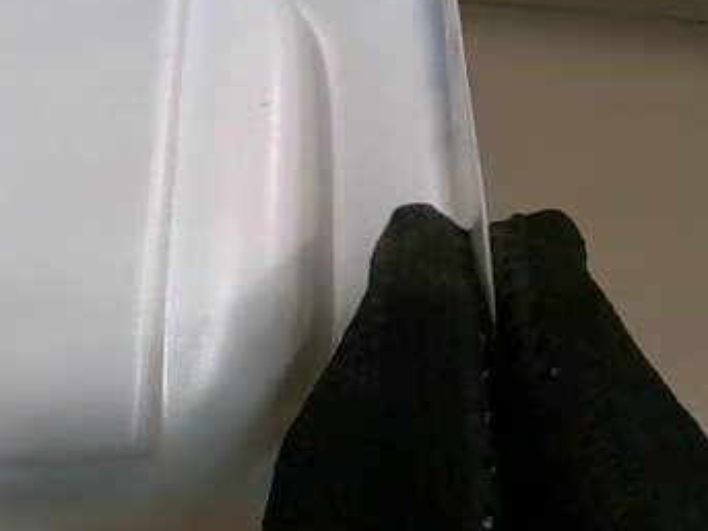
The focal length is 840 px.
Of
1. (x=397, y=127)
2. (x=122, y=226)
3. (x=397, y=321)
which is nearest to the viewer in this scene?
(x=397, y=321)

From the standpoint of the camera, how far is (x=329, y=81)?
0.13 metres

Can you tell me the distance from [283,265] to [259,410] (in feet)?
0.06

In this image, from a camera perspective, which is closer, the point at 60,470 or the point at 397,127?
the point at 60,470

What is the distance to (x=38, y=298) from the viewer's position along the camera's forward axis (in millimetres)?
96

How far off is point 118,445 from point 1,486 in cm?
1.4

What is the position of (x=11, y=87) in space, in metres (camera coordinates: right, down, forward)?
(-0.044, -0.023, 0.108)

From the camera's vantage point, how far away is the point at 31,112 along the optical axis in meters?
0.10

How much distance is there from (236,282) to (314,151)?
2.6 centimetres

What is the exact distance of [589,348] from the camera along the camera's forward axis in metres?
0.07

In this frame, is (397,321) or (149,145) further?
(149,145)

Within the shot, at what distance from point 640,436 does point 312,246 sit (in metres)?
0.06

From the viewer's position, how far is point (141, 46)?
0.11m

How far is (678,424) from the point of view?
0.208ft

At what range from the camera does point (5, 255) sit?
9.9cm

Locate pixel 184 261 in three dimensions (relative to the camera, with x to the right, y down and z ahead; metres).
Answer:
(-0.019, -0.001, 0.095)

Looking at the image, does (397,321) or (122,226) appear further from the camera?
(122,226)

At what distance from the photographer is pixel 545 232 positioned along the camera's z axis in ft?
0.29

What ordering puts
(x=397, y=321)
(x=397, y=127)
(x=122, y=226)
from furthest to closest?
(x=397, y=127)
(x=122, y=226)
(x=397, y=321)

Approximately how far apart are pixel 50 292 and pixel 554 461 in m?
0.06

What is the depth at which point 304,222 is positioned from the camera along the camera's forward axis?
10.6 cm

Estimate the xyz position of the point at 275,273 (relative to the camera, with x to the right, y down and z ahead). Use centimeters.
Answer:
(-0.9, 0.1, 10.0)
